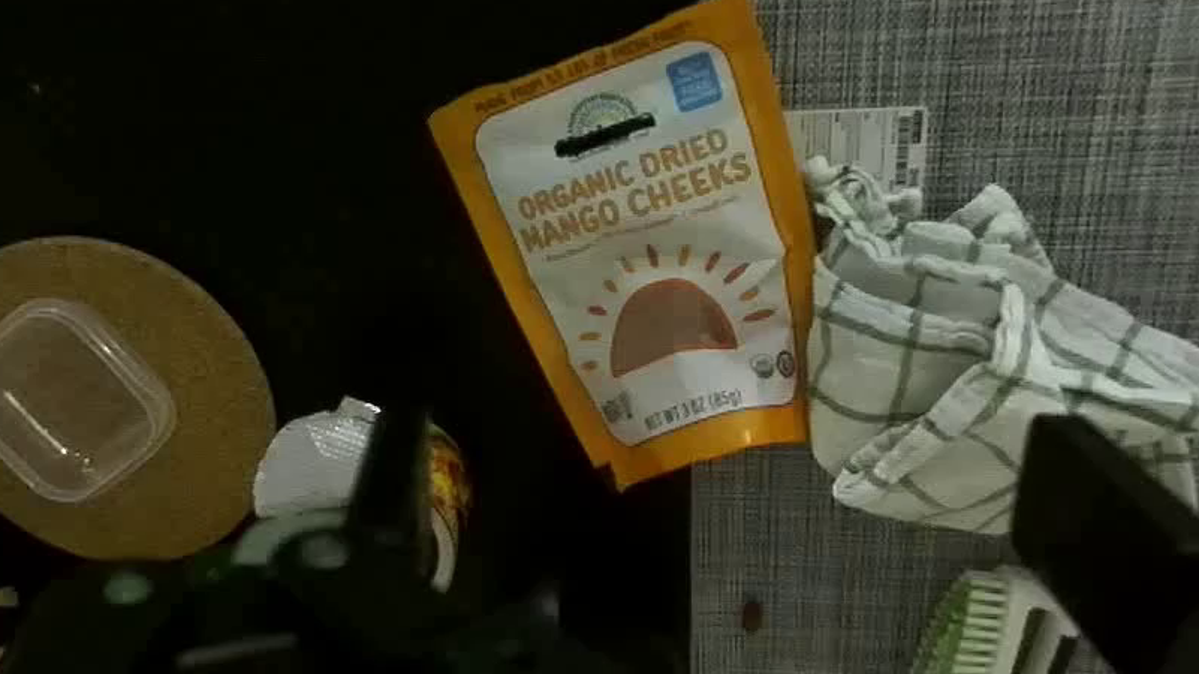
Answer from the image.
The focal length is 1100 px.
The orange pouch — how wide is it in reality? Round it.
Approximately 14 cm

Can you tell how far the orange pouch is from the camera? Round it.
Approximately 47 cm

